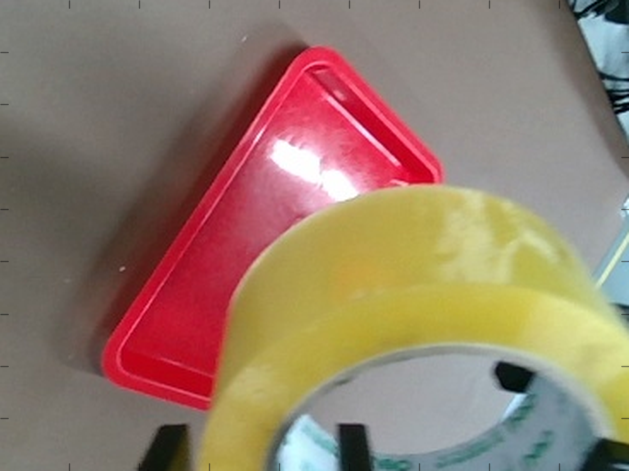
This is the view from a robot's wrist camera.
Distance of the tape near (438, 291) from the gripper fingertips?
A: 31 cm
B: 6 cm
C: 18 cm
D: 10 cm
B: 6 cm
